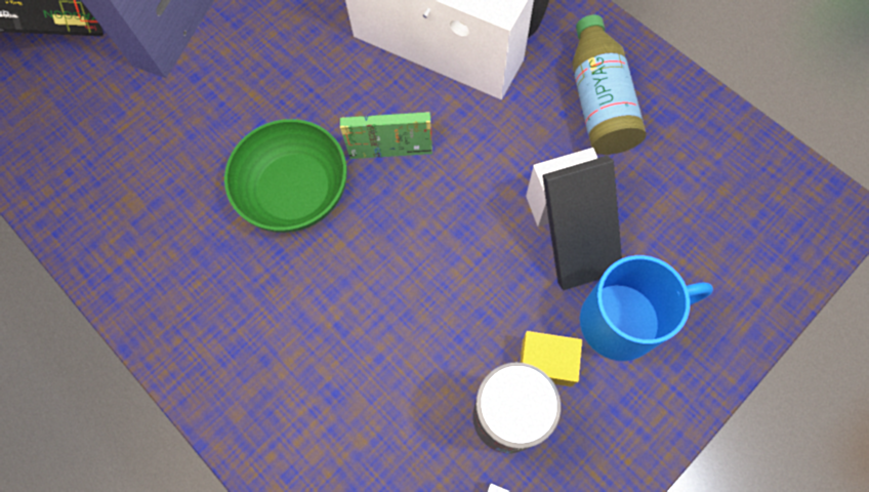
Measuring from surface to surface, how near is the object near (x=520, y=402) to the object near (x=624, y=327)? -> ~7.5 cm
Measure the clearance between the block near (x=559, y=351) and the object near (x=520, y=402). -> ~0.6 cm
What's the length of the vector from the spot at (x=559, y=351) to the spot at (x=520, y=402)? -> ~11.1 cm
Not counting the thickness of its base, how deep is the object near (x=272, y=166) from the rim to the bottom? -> ~3.3 cm
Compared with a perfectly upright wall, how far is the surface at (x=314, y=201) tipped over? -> ~89°
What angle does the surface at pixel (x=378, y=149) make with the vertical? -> ~0°
